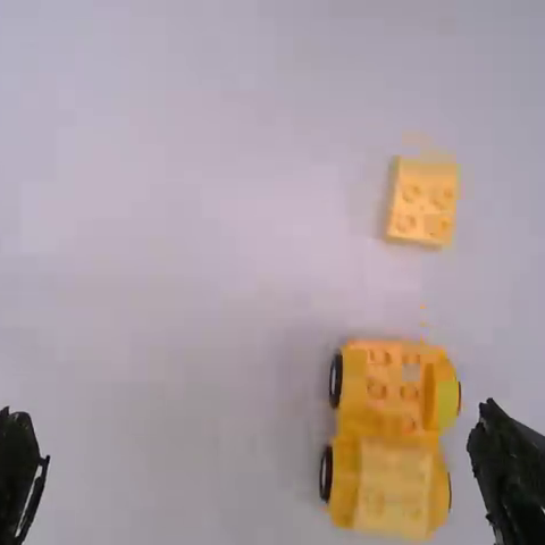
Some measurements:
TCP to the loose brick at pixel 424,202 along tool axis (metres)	0.149
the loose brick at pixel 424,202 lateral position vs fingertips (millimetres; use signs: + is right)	89
